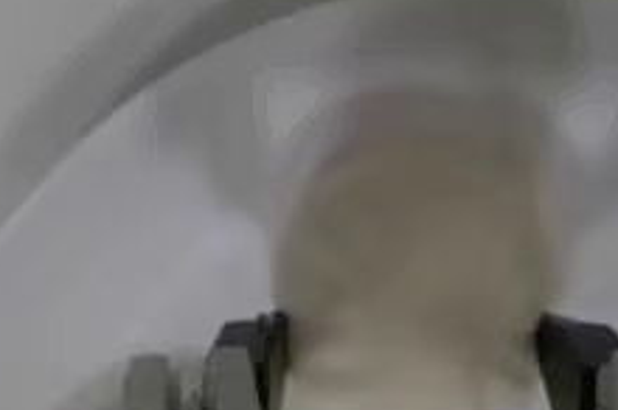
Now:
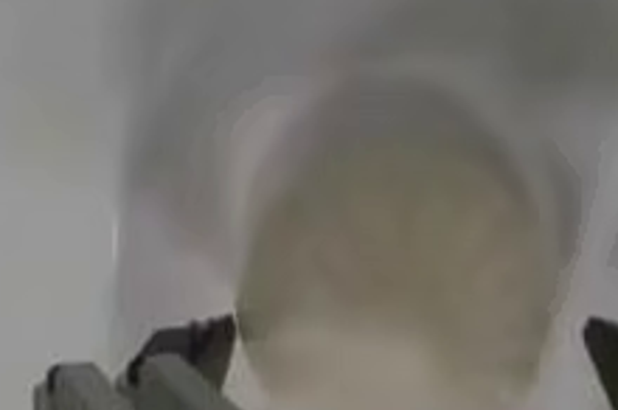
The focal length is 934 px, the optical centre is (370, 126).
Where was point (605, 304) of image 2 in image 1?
out of view
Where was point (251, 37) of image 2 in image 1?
[16, 335]
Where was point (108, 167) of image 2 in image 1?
out of view
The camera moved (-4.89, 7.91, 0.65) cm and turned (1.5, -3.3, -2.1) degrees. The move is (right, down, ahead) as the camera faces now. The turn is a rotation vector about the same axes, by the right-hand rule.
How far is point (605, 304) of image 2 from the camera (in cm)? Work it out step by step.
Match in image 1: out of view, so can't triangulate
Depth by eye ≈ 25.2 cm
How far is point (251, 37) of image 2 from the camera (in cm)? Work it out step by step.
Match in image 1: (16, 335)
Lens distortion: small
With the camera's turn undone = (16, 335) rotated by (-1.5, 3.3, 2.1) degrees = (67, 344)
Parallax in y = 344 − 37 = 307 px
Pixels from centre = 344 − 126 = 218 px
Depth = (focal length × move down − pixels from centre × move ahead) / parallax = (934 × 7.91 − 218 × 0.65) / 307 = (7387.94 − 141.7) / 307 = 7246.24 / 307 = 23.6 cm
